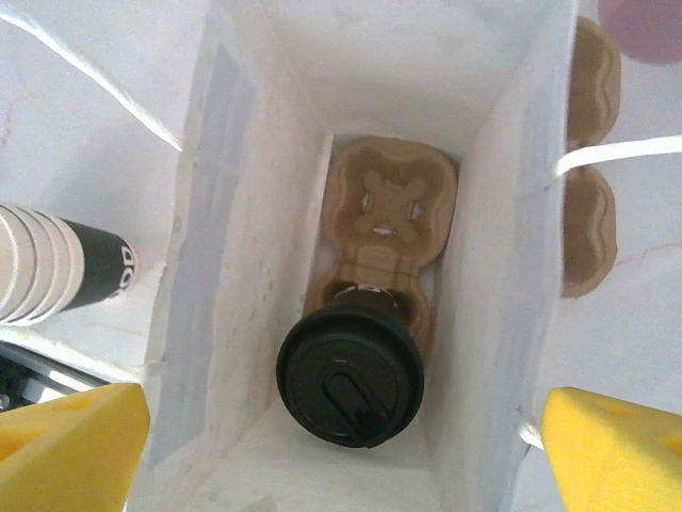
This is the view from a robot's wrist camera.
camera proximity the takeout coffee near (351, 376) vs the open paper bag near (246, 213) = open paper bag
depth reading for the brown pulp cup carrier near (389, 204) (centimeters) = 38
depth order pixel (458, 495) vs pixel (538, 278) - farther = pixel (458, 495)
